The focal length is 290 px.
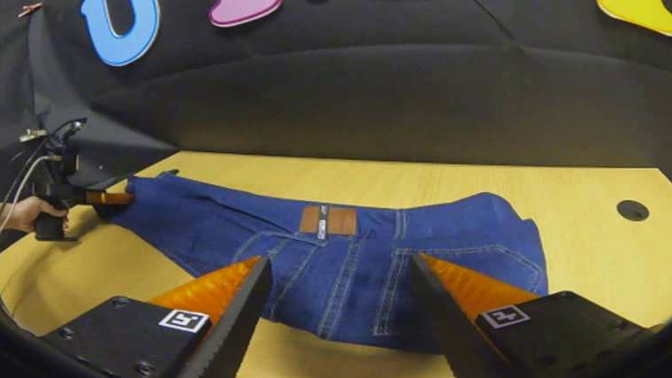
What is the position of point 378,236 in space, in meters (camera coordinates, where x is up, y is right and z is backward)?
(-0.066, 0.052, -0.336)

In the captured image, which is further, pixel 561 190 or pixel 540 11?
pixel 561 190

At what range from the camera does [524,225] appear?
0.933 feet

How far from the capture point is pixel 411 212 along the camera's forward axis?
0.362 m

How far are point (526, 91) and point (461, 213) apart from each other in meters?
0.211

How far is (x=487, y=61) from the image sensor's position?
0.290 meters

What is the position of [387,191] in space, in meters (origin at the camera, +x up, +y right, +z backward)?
(-0.006, 0.081, -0.439)

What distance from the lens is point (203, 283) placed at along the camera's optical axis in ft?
0.384

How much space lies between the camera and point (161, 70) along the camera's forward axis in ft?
1.548

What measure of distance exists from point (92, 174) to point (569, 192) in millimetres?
1374

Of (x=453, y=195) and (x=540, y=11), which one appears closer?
(x=540, y=11)

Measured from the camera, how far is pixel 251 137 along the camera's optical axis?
55.8cm

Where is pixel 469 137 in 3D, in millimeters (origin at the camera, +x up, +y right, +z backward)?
(85, 207, -397)

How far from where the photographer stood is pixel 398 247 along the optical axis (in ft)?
1.001

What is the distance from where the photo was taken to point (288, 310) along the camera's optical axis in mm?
252

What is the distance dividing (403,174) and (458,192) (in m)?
0.104

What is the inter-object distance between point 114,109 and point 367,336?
91.6cm

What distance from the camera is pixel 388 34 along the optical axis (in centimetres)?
31.0

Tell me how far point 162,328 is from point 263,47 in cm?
43.4

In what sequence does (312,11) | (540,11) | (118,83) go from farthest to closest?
(118,83)
(312,11)
(540,11)

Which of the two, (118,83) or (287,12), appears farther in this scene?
(118,83)

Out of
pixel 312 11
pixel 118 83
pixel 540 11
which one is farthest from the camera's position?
pixel 118 83

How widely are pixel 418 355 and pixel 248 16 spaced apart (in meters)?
0.522
